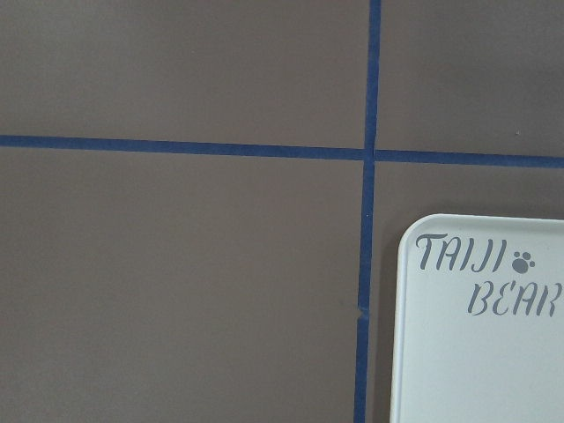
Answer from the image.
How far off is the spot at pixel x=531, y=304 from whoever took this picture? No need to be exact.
Close to 35 centimetres.

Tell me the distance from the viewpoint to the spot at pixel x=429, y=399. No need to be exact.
I'd estimate 35 centimetres.

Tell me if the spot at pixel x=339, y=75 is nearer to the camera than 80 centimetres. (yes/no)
yes

